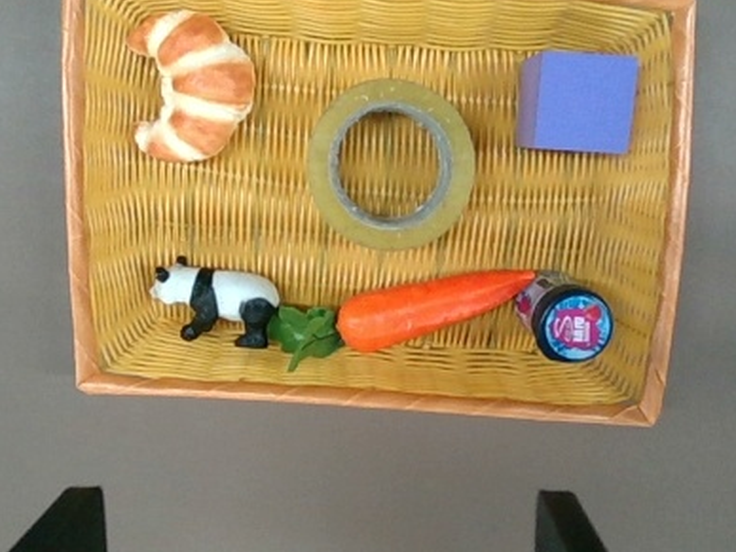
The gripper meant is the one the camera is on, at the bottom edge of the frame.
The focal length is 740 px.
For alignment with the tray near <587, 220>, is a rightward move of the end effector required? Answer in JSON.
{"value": true}
